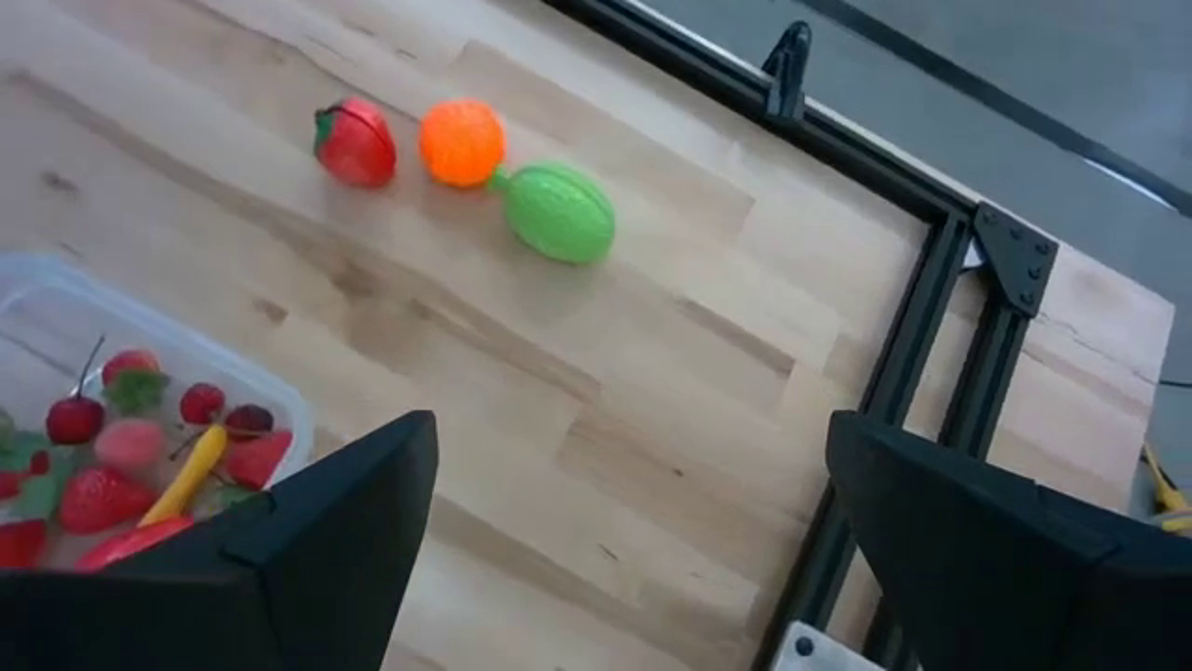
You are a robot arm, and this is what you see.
I'm wondering whether the green fruit at column 561, row 217 is less wide than 0.033 meters.
a) No
b) Yes
a)
How far off is the green fruit at column 561, row 217 from the strawberry at column 105, row 500?
a) 0.266 meters
b) 0.678 meters
c) 0.424 meters
a)
What is the depth value of the green fruit at column 561, row 217?
a) 0.346 meters
b) 0.169 meters
a)
